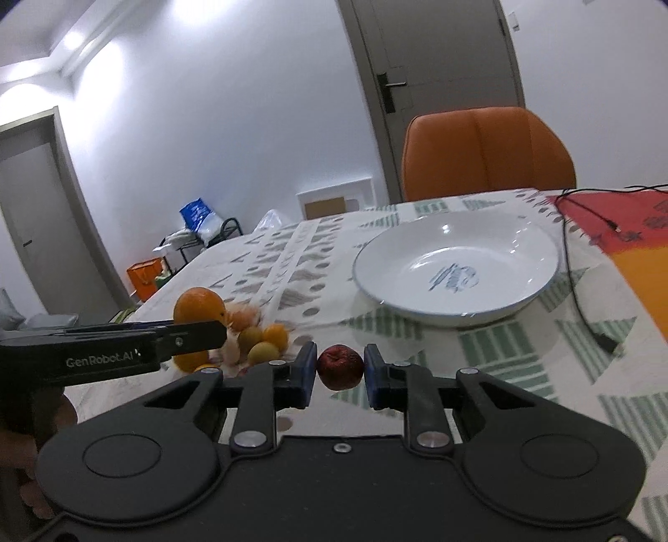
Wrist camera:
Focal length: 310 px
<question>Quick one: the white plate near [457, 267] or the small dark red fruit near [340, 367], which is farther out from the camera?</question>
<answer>The white plate sits farther back.</answer>
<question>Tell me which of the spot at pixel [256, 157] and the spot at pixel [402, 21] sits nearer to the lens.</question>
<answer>The spot at pixel [402, 21], it seems.</answer>
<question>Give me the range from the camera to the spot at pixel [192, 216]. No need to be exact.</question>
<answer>1.8 m, roughly.</answer>
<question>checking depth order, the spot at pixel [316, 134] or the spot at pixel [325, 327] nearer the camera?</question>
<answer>The spot at pixel [325, 327] is closest.</answer>
